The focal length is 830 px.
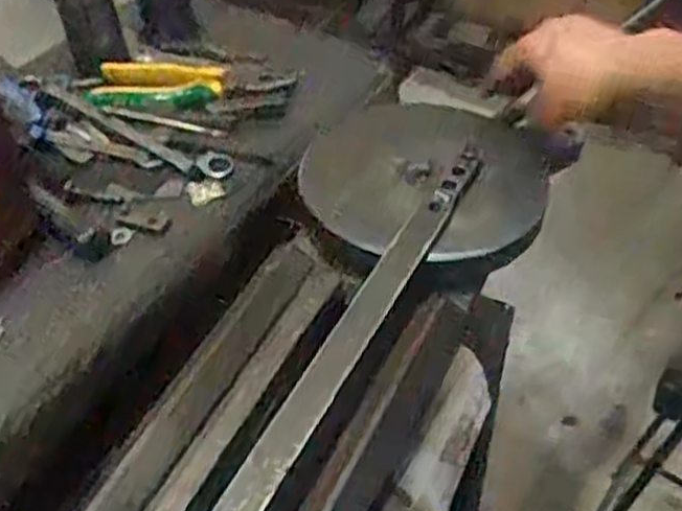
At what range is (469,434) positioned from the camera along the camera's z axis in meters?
0.681

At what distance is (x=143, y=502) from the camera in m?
0.491

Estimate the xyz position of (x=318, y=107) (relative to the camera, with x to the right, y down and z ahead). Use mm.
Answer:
(-20, -134, 747)

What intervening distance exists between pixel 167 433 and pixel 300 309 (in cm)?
12.8

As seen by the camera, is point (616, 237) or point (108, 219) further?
point (616, 237)

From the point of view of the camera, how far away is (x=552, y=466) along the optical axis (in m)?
1.322

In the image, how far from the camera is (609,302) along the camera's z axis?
168.6 centimetres

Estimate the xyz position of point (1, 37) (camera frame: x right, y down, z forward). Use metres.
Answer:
(-0.321, -0.207, 0.785)

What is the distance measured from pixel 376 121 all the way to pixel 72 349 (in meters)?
0.345

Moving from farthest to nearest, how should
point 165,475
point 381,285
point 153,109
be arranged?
point 153,109
point 381,285
point 165,475

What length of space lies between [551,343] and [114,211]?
124.8 centimetres

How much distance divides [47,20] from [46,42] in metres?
0.023

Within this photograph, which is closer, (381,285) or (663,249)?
(381,285)

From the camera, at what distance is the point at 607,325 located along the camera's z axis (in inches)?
67.69

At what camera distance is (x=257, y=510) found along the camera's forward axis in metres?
0.447

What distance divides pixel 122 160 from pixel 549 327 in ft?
3.947

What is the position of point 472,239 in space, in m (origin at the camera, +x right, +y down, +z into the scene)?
(0.101, -0.012, 0.644)

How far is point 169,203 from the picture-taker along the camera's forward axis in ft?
2.213

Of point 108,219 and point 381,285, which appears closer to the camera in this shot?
point 381,285

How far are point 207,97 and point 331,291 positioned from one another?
260 millimetres

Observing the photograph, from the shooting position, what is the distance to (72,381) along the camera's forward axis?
21.95 inches

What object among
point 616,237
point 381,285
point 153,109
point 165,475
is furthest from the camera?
point 616,237

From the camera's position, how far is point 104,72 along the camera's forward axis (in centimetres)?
78.2
